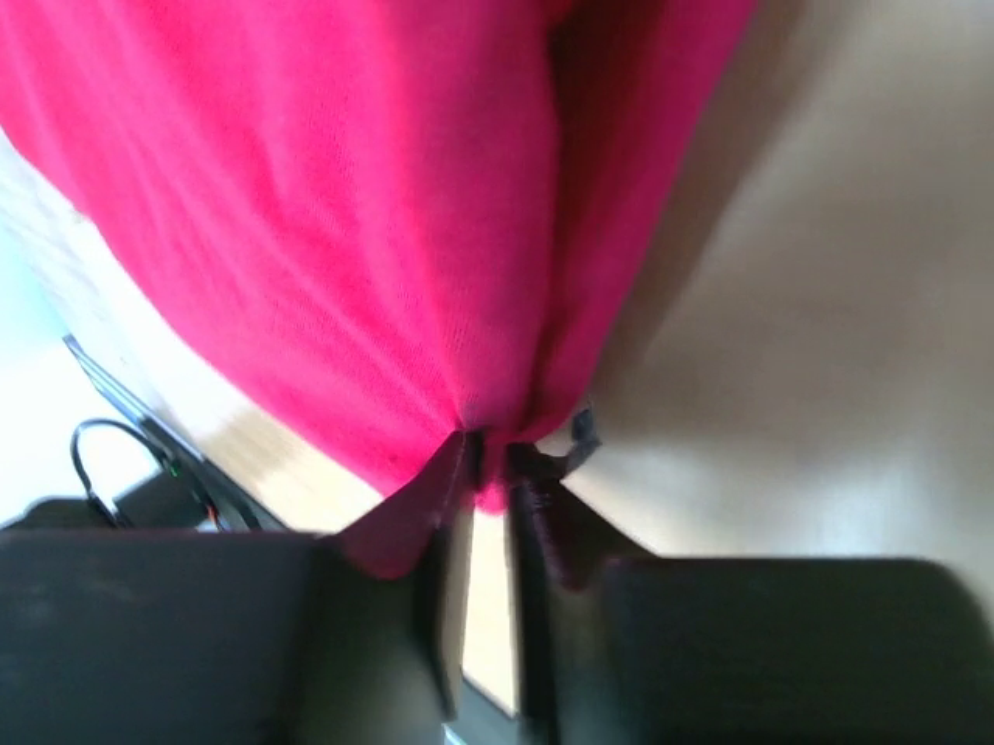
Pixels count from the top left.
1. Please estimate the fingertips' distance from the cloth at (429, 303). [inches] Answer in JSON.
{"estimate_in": 2}
